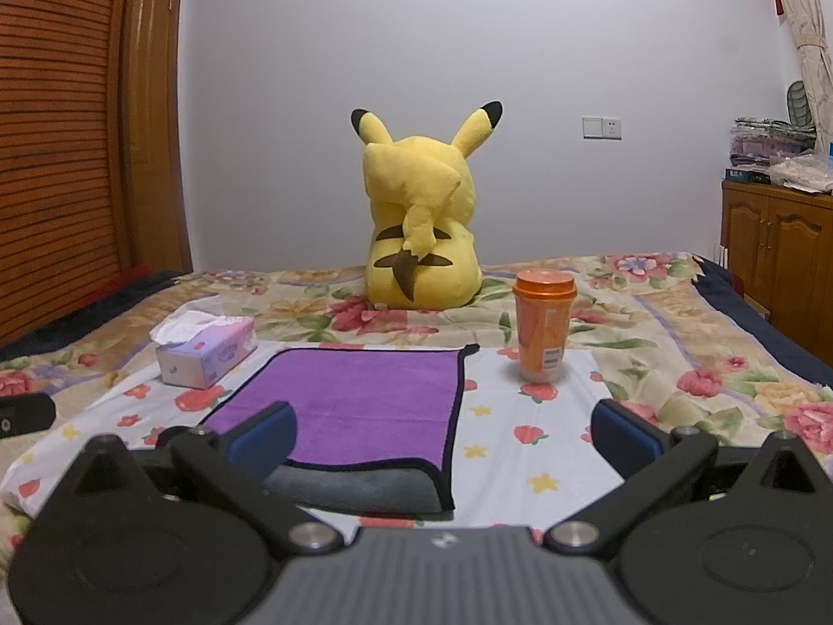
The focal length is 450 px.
- If the robot grabbed the orange cup when it meant to grab the yellow plush toy, did it err to the right or left? Answer in JSON.
- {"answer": "right"}
- An arrow drawn on the photo from the yellow plush toy to the orange cup points which way horizontally, left or right? Answer in JSON.
- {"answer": "right"}
- If an editor dragged the two together until they overlapped, respecting occlusion by depth, which of the orange cup or the yellow plush toy would get covered? Answer in JSON.
- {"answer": "the yellow plush toy"}
- Which would a lidar pulse from the camera bounce back from sooner: the yellow plush toy or the orange cup? Answer in JSON.
- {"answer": "the orange cup"}
